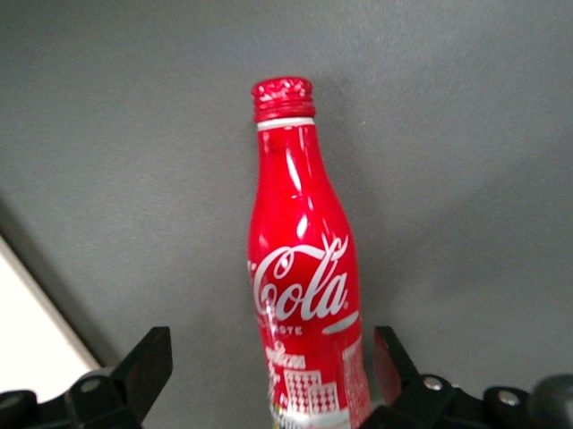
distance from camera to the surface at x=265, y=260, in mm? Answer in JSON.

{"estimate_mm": 147}

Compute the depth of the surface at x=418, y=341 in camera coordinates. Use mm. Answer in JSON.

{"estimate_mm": 195}

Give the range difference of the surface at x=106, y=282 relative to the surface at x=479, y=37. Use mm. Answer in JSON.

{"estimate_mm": 37}

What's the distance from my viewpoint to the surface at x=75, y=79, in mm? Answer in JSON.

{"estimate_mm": 190}

